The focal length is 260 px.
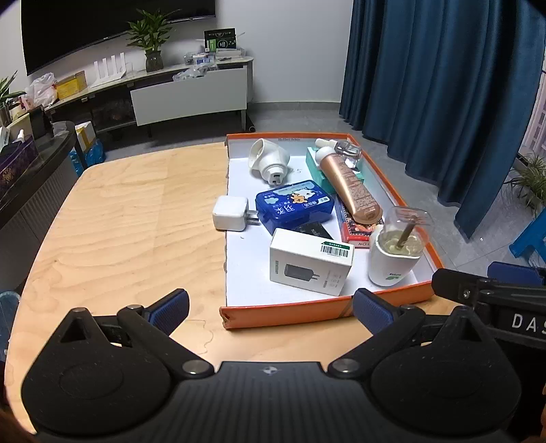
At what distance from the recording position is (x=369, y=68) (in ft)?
4.075

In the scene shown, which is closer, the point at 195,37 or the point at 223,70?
the point at 223,70

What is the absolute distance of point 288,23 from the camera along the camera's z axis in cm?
125.0

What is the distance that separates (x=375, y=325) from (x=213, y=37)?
168.6 centimetres

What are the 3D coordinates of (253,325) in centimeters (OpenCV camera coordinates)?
(-1.8, 8.7, 23.2)

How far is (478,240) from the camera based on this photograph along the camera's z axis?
2.877 ft

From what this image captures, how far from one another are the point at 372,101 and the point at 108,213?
1502 mm

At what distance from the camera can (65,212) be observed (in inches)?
13.64

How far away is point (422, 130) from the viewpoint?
3.321 ft

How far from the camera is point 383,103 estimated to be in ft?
4.149

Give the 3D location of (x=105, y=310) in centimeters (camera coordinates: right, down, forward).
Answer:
(-18.6, 8.5, 23.2)

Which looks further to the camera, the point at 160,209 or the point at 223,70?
the point at 223,70

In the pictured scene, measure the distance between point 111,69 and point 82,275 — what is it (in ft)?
5.269

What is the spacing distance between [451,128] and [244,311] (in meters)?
1.243

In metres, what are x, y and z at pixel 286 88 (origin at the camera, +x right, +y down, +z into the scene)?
(0.098, -1.050, 1.628)

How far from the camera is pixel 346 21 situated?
1250 millimetres

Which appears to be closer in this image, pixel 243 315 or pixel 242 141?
pixel 243 315

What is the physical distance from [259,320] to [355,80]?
5.615 ft

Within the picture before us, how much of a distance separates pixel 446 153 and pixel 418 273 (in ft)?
3.543

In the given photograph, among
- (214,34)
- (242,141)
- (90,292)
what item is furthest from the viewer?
(214,34)

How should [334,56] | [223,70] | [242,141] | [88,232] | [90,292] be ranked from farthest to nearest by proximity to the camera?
[334,56] → [223,70] → [242,141] → [88,232] → [90,292]

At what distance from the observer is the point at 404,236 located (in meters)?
0.212

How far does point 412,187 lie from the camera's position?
1.106 metres
